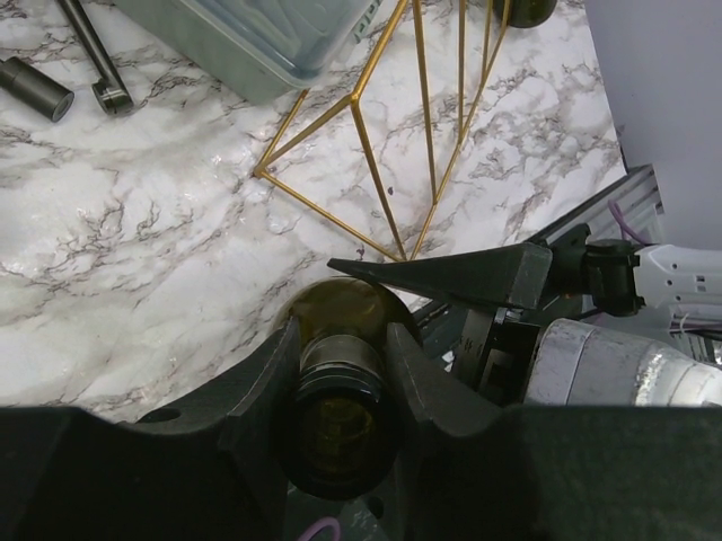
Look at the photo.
[request] Next, the distance between the spot at [26, 514] and the spot at [244, 222].
A) 400 mm
B) 186 mm
[reply] A) 400 mm
[request] Next, the distance between the spot at [104, 272] and the spot at [302, 82].
A) 222 mm
B) 608 mm
C) 1006 mm
D) 368 mm
[reply] A) 222 mm
[request] Next, the distance between the spot at [84, 21] and the spot at [460, 169].
A) 842 mm
B) 403 mm
C) 582 mm
D) 278 mm
[reply] B) 403 mm
[request] What's the range from the camera to the spot at [244, 222]?
A) 184 mm
B) 122 mm
C) 418 mm
D) 277 mm
[reply] C) 418 mm
[request] Where along the depth axis is the spot at [460, 169], counting from the camera?
A) 264 mm
B) 551 mm
[reply] B) 551 mm
[request] Let me know the depth of the spot at [26, 514].
A) 55 mm
B) 34 mm
[reply] B) 34 mm
